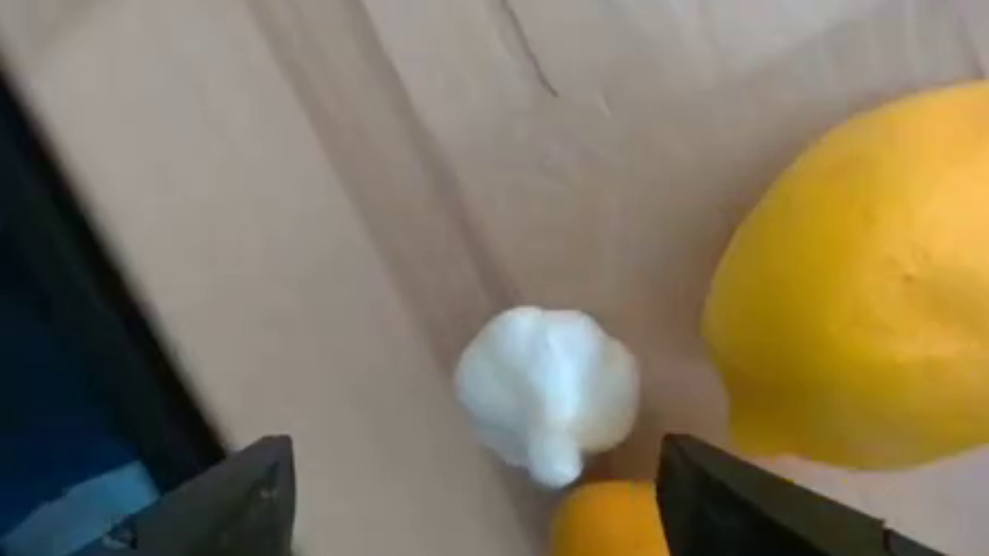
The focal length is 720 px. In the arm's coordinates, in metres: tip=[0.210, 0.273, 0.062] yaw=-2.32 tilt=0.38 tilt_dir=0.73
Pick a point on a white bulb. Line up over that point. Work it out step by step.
White bulb: pixel (546, 375)
Going straight down, the gripper lands at: (533, 398)
Gap right in the picture ≈ 0.002 m
Gap up in the picture ≈ 0.004 m
Picture right, in the arm's axes = (cos(yaw), sin(yaw)) = (cos(-2.32), sin(-2.32)) = (-0.681, -0.732)
Picture up, in the arm's axes = (-sin(yaw), cos(yaw)) = (0.732, -0.681)
Move = gap right * picture right + gap up * picture up = 0.002 * (-0.681, -0.732) + 0.004 * (0.732, -0.681) = (0.002, -0.004) m
Goal = tip + move = (0.210, 0.273) + (0.002, -0.004) = (0.212, 0.269) m
Length of the move = sqrt(0.002^2 + (-0.004)^2) = 0.004 m
Lined up before the move (within 0.02 m)? 0.004 < 0.02, so yes
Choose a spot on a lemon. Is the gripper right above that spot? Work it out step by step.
Lemon: pixel (921, 293)
Going straight down, the gripper lands at: (533, 398)
Gap right in the picture ≈ 0.054 m
Gap up in the picture ≈ 0.028 m
Picture right, in the arm's axes = (cos(yaw), sin(yaw)) = (cos(-2.32), sin(-2.32)) = (-0.681, -0.732)
Picture up, in the arm's axes = (-sin(yaw), cos(yaw)) = (0.732, -0.681)
Move = gap right * picture right + gap up * picture up = 0.054 * (-0.681, -0.732) + 0.028 * (0.732, -0.681) = (-0.016, -0.059) m
Goal = tip + move = (0.210, 0.273) + (-0.016, -0.059) = (0.194, 0.214) m
Length of the move = sqrt((-0.016)^2 + (-0.059)^2) = 0.061 m
Lined up (within 0.02 m)? 0.061 >= 0.02, so no
